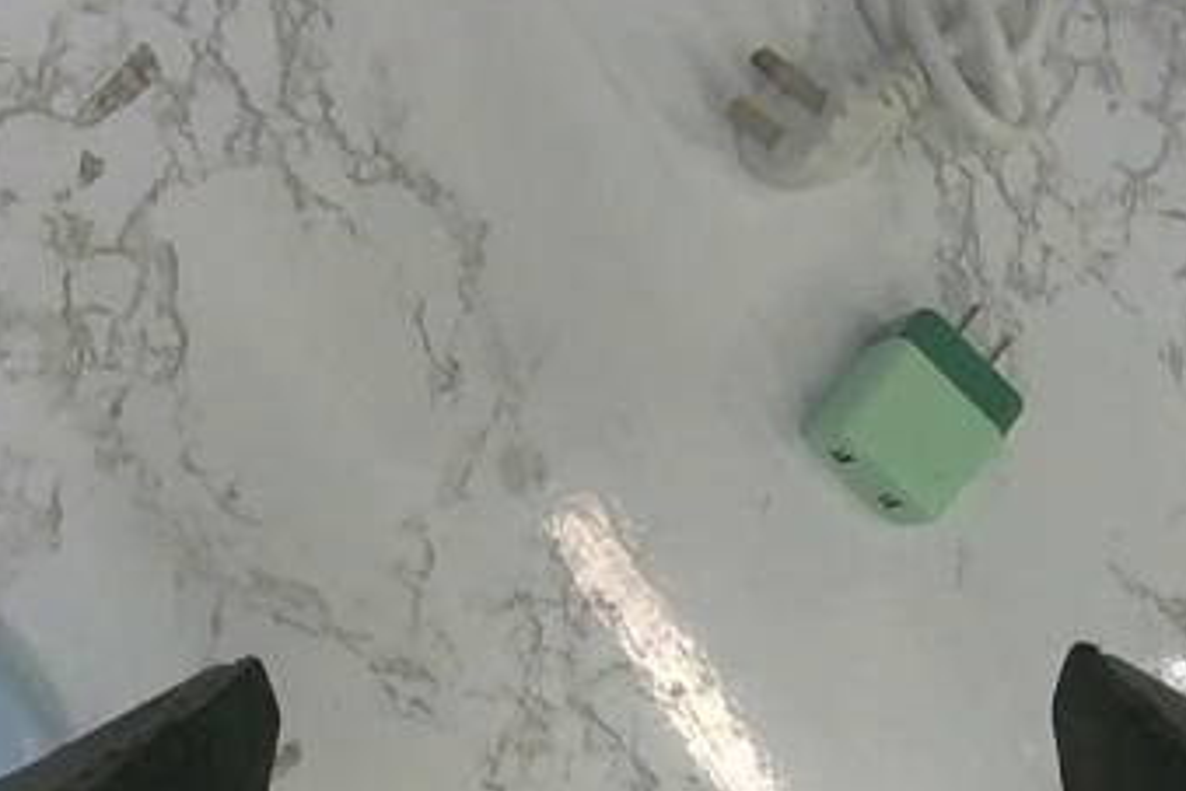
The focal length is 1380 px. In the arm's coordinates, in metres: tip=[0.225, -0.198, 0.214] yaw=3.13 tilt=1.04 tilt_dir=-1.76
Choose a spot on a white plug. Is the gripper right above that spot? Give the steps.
White plug: at (837, 127)
Spot straight below the gripper: (438, 697)
Error right in the picture ≈ 0.095 m
Error up in the picture ≈ 0.145 m
Picture right, in the arm's axes = (cos(yaw), sin(yaw)) = (cos(3.13), sin(3.13)) = (-1.000, 0.012)
Picture up, in the arm's axes = (-sin(yaw), cos(yaw)) = (-0.012, -1.000)
Move = error right × picture right + error up × picture up = 0.095 × (-1.000, 0.012) + 0.145 × (-0.012, -1.000) = (-0.097, -0.144) m
New position = tip + move = (0.225, -0.198) + (-0.097, -0.144) = (0.128, -0.342) m
Length of the move = √((-0.097)² + (-0.144)²) = 0.174 m
Lined up (within 0.02 m)? 0.174 ≥ 0.02, so no
